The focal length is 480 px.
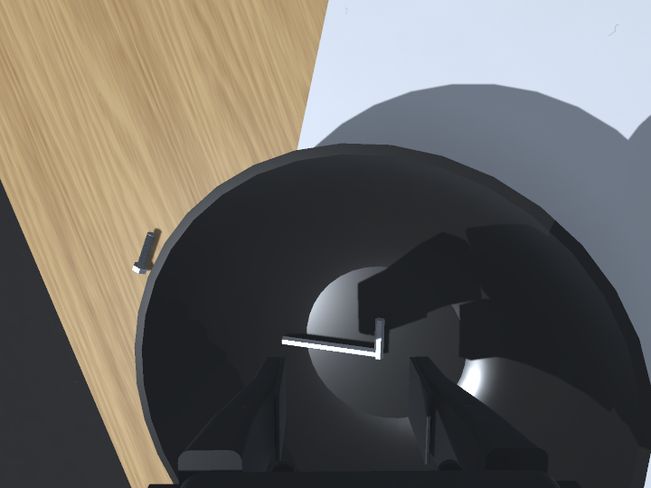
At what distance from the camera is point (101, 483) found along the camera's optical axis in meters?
1.46

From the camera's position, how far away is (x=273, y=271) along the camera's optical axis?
19.3 cm

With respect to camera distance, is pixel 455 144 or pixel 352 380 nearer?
pixel 455 144

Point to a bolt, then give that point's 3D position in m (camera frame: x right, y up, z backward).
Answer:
(145, 254), at (-0.083, -0.005, -0.222)

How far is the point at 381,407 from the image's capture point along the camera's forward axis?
7.91 inches

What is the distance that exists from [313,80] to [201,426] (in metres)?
0.14

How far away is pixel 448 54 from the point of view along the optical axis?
0.17 m

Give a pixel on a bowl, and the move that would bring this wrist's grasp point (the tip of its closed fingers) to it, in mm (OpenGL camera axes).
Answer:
(433, 296), offset (34, 28, -22)

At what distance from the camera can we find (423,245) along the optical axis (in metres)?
0.18

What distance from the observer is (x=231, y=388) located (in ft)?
0.65

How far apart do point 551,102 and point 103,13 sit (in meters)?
0.19

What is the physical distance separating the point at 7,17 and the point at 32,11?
0.01 m

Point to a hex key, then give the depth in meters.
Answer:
(344, 348), 0.195 meters

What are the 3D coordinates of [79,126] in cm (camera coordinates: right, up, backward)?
(-11.5, 5.4, -22.4)

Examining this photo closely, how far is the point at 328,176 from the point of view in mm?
154

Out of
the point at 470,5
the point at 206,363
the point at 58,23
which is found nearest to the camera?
the point at 470,5

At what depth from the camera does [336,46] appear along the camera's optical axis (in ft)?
0.59

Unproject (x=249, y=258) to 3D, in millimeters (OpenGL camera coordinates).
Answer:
(-29, -6, -185)

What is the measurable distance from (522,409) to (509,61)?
122 millimetres

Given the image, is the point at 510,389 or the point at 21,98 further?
the point at 21,98
